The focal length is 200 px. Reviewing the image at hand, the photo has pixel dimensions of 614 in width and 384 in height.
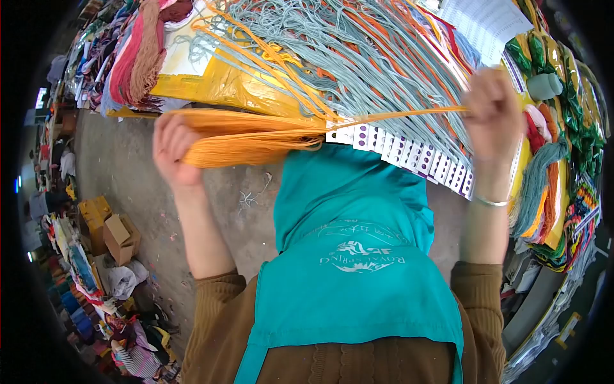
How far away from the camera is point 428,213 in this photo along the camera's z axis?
44.8 cm

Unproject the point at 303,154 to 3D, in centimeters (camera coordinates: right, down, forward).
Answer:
(-3.6, -8.3, 48.8)

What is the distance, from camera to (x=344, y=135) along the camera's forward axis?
331mm

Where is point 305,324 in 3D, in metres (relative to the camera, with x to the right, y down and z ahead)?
(-0.012, 0.130, 0.154)

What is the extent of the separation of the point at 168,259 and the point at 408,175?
6.012 ft

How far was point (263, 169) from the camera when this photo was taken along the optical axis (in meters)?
1.036

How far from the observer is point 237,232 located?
1117mm

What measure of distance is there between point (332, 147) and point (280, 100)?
200 mm

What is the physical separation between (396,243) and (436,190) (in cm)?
89.8

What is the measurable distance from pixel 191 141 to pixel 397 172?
18.09 inches

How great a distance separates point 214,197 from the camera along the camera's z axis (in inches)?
43.35

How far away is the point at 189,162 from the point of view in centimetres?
24.6

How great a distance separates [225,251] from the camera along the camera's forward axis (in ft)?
1.084

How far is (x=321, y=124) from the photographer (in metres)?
0.329

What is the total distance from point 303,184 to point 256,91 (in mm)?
248

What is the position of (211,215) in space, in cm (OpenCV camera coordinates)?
(-18.2, 4.7, 30.0)

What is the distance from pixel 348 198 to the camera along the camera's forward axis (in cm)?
44.0
